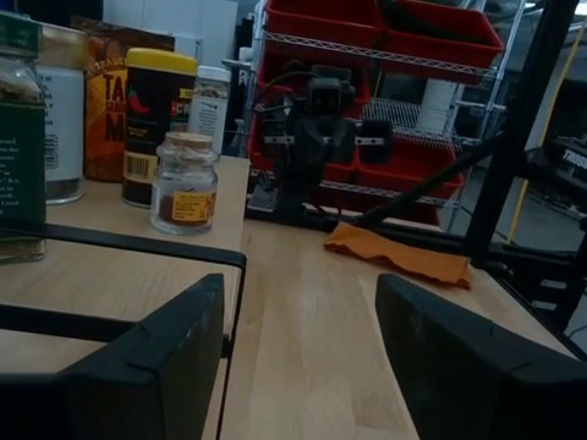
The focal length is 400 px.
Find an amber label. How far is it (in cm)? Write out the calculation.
Location: (192, 205)
Edges: (173, 206), (213, 206)
Size in the image = 213 - 173 = 40 px
Actual size ≈ 2.6 cm
Depth = focal length × actual size / size in the image = 400 × 2.6 / 40 = 26.0 cm
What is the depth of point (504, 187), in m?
0.707
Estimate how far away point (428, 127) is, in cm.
236.2
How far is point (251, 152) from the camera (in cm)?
204.7
